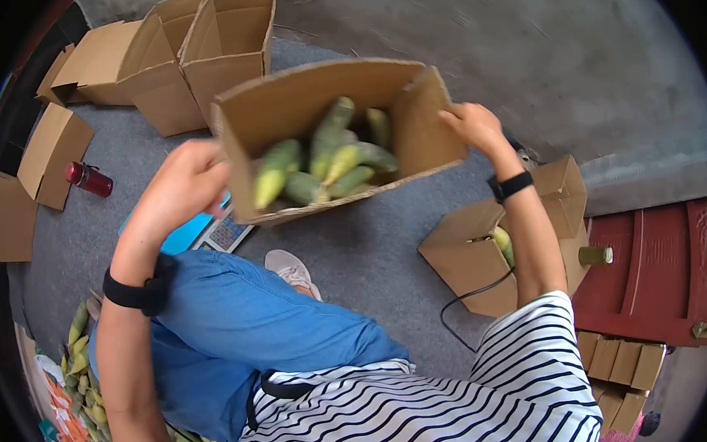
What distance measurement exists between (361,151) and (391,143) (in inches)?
4.43

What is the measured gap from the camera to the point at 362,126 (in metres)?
0.544

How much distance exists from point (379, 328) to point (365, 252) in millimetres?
360

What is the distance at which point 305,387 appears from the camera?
11.66 inches

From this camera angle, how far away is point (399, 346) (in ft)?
1.356

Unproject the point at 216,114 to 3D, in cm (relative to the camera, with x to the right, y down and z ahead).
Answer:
(-18.3, -14.6, 28.2)

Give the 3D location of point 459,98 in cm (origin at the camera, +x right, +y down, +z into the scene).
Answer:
(43.1, -51.2, 88.6)

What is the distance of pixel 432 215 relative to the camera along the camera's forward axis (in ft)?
2.735

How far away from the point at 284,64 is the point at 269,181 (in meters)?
0.605

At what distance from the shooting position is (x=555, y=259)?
240 millimetres

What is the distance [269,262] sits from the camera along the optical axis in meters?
0.666

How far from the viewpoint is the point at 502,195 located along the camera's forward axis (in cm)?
30.2

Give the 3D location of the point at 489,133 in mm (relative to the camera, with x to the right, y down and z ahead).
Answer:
(192, -128, 306)

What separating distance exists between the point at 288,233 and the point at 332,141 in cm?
33.2

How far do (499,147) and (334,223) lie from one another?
51.9 centimetres

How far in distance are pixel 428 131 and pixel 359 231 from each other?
38.4cm

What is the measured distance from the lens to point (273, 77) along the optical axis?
1.001 feet

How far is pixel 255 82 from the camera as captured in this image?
297 mm
